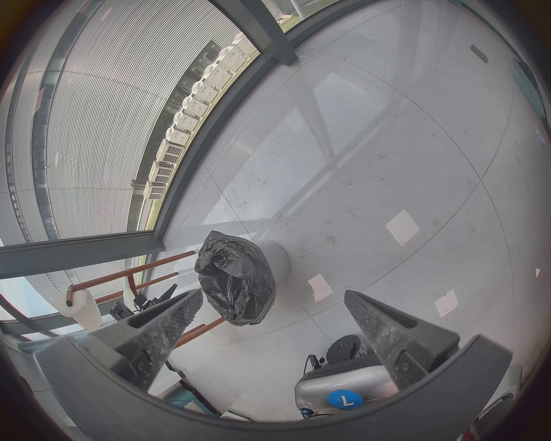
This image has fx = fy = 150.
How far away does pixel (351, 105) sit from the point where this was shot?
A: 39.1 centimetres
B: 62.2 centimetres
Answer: A
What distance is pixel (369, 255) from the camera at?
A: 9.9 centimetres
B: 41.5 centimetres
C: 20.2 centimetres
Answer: B
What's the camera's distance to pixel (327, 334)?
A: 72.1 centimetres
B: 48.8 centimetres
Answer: B
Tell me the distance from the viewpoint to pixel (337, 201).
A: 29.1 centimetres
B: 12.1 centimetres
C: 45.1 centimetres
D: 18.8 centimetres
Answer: C
